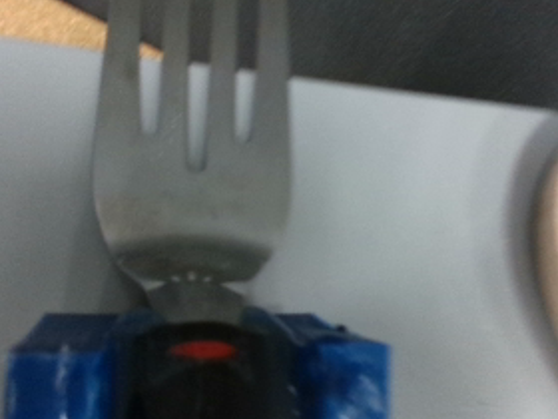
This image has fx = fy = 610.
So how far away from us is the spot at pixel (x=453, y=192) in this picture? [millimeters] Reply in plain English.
The spot at pixel (x=453, y=192) sits about 146 millimetres away.

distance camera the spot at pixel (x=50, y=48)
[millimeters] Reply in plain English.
Looks like 132 millimetres.

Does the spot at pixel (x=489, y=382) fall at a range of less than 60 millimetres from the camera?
no

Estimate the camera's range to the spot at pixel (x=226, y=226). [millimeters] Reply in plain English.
127 millimetres.

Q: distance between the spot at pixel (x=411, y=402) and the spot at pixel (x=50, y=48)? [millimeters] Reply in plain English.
Looks like 108 millimetres.

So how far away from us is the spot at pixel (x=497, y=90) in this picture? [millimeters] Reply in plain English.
The camera is 344 millimetres from the spot at pixel (x=497, y=90).

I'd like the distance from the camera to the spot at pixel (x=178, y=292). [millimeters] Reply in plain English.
Around 112 millimetres.

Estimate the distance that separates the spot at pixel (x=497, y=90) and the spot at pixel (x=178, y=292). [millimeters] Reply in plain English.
Around 284 millimetres.

